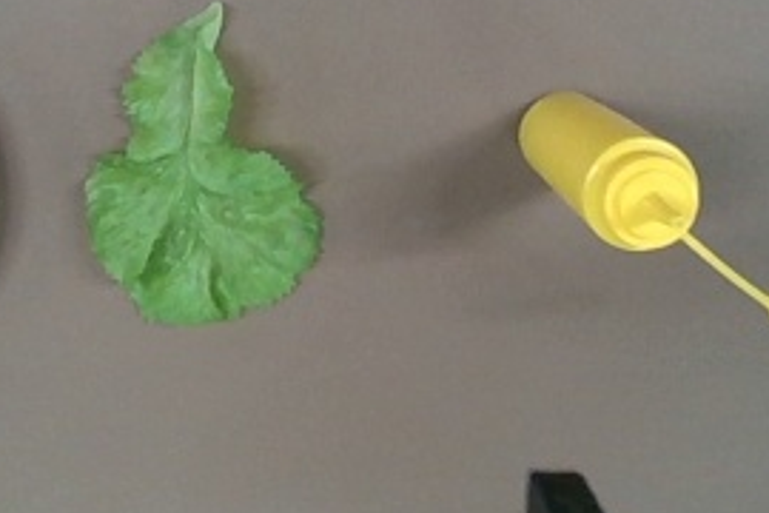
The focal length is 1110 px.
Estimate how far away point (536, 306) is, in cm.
60.0
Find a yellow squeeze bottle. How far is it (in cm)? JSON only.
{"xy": [625, 178], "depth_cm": 43.7}
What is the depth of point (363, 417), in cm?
61.2
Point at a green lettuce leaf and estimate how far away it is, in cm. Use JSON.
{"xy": [206, 226], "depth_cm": 57.9}
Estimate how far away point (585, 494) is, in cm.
13.5
